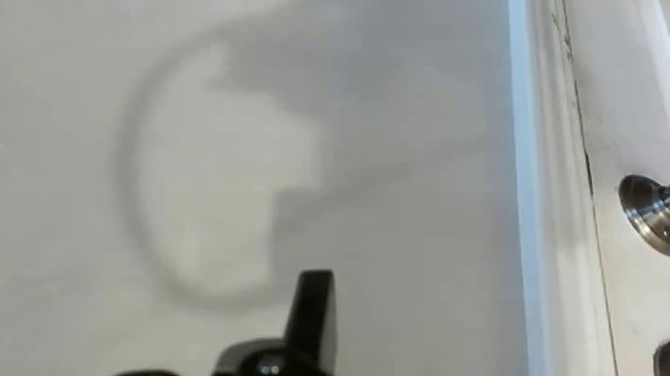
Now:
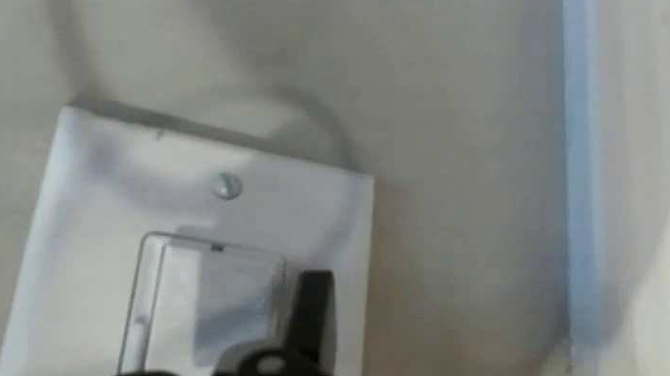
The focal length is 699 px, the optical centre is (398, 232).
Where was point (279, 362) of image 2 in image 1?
on the gripper
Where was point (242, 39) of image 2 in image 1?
out of view
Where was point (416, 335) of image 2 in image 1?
out of view
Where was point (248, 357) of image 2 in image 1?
on the gripper
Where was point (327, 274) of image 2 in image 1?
on the gripper
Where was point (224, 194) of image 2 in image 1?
out of view
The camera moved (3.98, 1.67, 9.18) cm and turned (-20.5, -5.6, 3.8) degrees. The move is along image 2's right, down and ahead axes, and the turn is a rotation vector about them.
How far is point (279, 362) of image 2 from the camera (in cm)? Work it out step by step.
Match in image 1: it moves with the camera, so can't triangulate
Depth by eye ≈ 11.5 cm
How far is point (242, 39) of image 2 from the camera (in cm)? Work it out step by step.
Match in image 1: out of view, so can't triangulate
Depth by eye ≈ 18.9 cm
